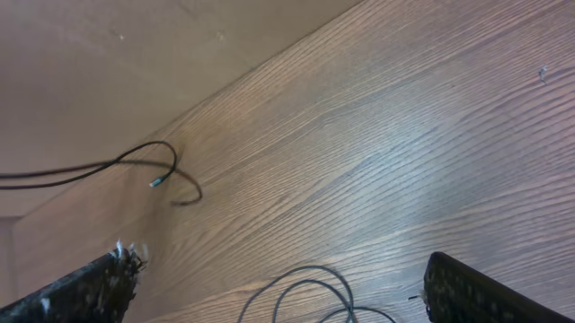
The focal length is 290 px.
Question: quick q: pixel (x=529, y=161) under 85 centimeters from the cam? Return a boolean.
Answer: true

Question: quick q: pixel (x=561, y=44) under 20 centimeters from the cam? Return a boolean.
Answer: false

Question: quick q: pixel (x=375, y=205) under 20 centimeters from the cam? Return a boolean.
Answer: false

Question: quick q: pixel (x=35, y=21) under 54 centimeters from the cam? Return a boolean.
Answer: true

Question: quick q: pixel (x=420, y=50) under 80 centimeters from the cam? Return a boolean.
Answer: true

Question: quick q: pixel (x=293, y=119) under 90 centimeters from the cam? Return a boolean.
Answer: true

